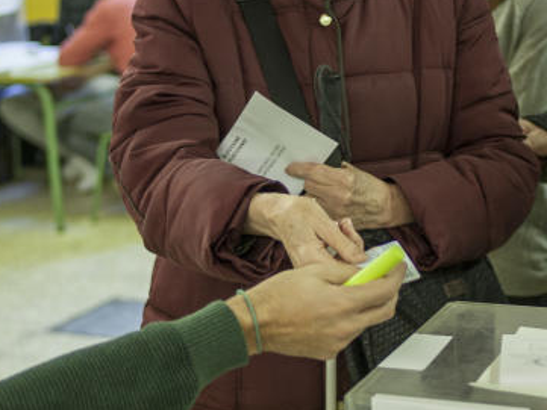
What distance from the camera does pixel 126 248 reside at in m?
5.65

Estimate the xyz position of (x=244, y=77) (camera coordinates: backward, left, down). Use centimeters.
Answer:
(-162, 4, -17)

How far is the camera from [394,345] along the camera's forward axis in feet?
5.25

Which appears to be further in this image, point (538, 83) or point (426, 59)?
point (538, 83)

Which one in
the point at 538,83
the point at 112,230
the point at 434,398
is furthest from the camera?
the point at 112,230

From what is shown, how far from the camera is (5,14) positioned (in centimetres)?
694

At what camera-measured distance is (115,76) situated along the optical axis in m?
6.25

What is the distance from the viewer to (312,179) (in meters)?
1.54

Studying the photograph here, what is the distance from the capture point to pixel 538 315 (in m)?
1.29

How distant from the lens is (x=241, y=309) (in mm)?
1218

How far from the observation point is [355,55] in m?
1.62

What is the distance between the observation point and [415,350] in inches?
46.8

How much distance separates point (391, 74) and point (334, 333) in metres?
0.49

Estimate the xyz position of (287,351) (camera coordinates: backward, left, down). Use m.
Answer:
(-1.26, -0.01, 0.15)

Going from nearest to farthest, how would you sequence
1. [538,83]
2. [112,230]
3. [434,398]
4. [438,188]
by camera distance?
1. [434,398]
2. [438,188]
3. [538,83]
4. [112,230]

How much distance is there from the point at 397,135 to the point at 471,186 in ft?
0.40

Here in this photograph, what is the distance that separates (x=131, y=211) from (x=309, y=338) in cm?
48

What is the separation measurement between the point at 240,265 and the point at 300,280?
241 mm

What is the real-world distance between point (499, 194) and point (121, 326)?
3051 mm

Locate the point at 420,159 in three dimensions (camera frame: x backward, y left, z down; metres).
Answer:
(-1.67, -0.20, -0.06)

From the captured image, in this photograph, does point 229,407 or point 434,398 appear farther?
point 229,407

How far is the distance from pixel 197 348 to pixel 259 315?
9 cm
